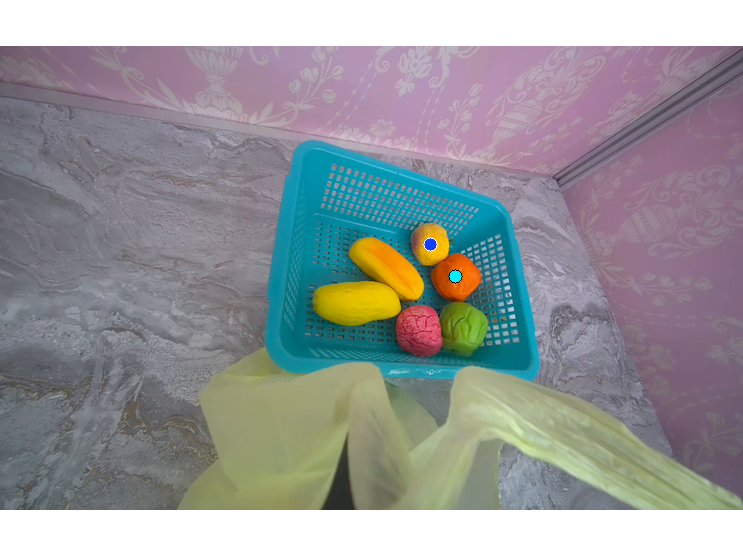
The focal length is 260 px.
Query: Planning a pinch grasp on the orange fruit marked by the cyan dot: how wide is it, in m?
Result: Approx. 0.068 meters
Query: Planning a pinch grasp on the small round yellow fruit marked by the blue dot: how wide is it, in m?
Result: Approx. 0.060 meters
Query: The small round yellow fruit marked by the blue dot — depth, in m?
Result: Approx. 0.414 meters
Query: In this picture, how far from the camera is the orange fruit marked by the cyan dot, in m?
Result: Approx. 0.403 meters
